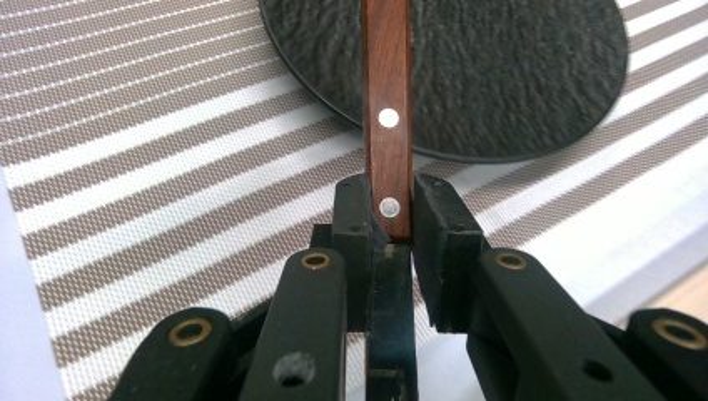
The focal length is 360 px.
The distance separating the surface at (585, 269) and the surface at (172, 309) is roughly 0.187 metres.
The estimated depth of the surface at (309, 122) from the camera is 0.185 metres.
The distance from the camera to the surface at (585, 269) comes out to 0.174 metres.
